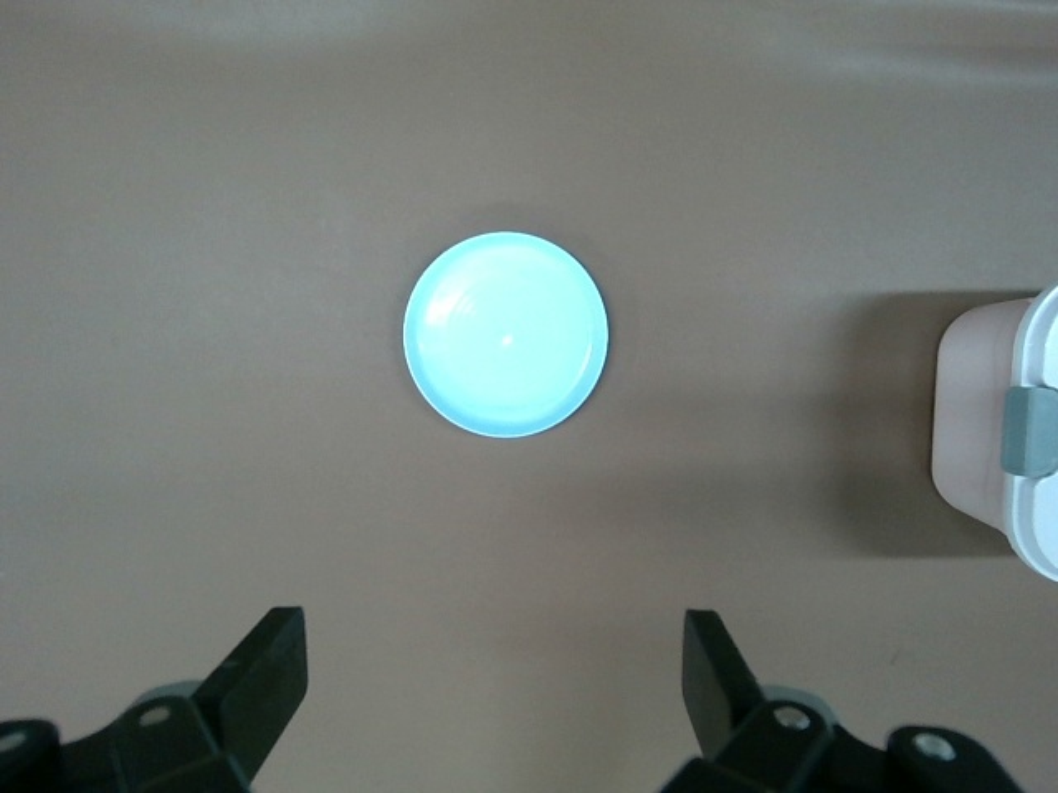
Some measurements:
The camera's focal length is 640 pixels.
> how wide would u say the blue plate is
Around 18.9 cm
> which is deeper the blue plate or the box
The blue plate
